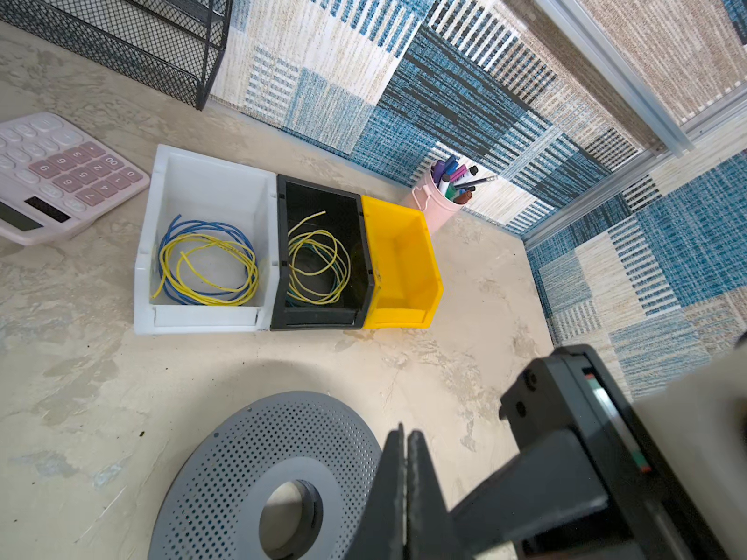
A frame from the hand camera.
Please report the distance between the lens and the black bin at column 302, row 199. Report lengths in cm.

Roughly 43.9 centimetres.

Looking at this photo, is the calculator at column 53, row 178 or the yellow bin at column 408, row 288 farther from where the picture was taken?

That's the yellow bin.

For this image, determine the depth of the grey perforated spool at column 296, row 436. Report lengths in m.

I'd say 0.302 metres.

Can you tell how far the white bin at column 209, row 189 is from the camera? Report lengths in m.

Depth: 0.386 metres.

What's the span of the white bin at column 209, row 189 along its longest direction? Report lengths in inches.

It measures roughly 7.3 inches.

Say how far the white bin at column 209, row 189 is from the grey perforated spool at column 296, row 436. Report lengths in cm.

Roughly 29.0 centimetres.

